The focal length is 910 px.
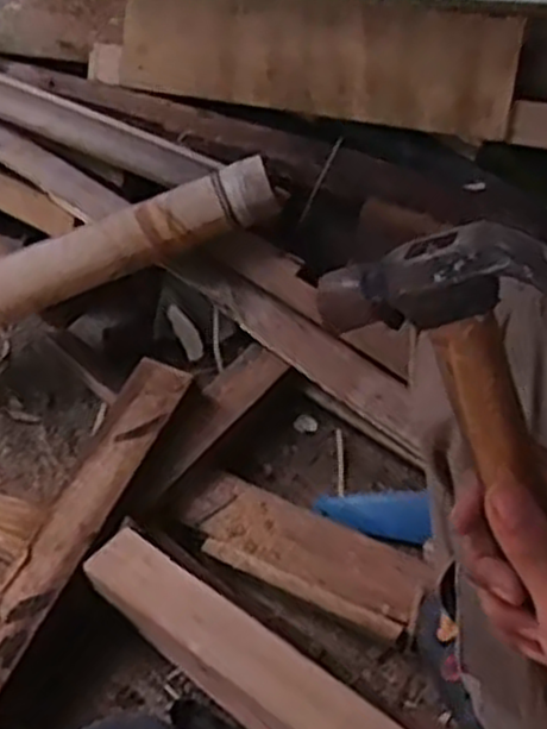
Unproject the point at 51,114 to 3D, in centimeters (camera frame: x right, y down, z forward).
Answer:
(-24.0, -27.3, 100.5)

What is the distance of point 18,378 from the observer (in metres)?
1.07

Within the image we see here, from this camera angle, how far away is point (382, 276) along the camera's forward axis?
1.067 ft

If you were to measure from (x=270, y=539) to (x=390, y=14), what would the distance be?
54.5 centimetres

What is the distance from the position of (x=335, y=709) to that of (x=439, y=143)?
1.850 ft

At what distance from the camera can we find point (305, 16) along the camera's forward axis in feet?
3.08

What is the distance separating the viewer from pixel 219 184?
0.91 m

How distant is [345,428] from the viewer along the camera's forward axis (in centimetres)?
97.5

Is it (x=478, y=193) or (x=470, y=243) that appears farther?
(x=478, y=193)

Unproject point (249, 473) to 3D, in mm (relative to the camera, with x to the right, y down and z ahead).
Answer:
(-25, 115, 980)

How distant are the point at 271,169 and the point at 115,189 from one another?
182 millimetres

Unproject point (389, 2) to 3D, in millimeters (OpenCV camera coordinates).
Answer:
(119, -373, 917)

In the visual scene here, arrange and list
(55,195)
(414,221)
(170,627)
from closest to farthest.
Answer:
(170,627), (414,221), (55,195)

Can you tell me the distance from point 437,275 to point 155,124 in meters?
0.75

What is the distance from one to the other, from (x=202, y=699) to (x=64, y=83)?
0.68 metres

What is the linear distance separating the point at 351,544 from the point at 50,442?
0.35 meters

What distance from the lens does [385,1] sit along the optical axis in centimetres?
91.7

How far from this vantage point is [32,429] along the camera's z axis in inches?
40.15

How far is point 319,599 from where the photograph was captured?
2.846ft

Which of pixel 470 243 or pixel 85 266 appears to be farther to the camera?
pixel 85 266

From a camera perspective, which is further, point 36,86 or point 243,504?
point 36,86

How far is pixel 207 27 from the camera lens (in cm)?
97.6

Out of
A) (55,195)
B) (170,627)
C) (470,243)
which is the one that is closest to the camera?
(470,243)
